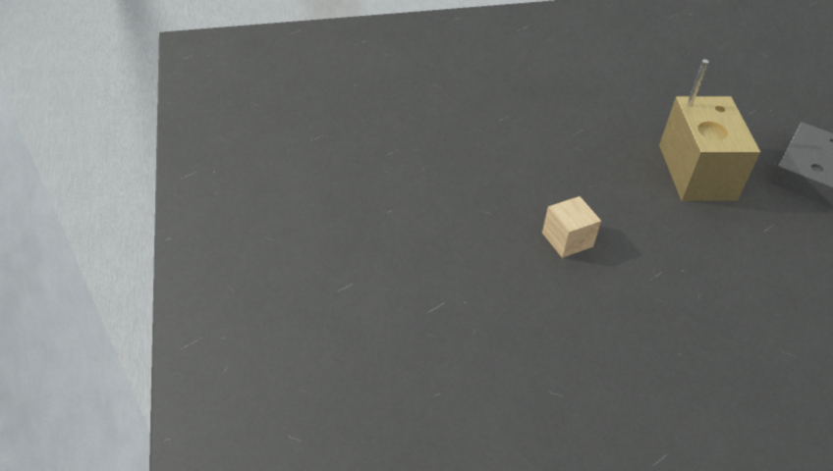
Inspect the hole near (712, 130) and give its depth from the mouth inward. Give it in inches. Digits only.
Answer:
0.2
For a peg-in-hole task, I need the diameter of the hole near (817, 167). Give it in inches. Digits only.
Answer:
0.4
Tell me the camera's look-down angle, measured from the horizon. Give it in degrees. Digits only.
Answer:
47
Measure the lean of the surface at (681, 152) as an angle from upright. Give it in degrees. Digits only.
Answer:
0
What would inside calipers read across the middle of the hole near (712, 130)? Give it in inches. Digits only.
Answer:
1.0
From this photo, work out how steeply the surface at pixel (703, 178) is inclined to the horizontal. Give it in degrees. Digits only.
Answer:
90
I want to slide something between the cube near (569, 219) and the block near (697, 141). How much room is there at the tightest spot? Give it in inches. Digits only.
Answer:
4.0
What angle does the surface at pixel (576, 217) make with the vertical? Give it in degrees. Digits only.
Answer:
90
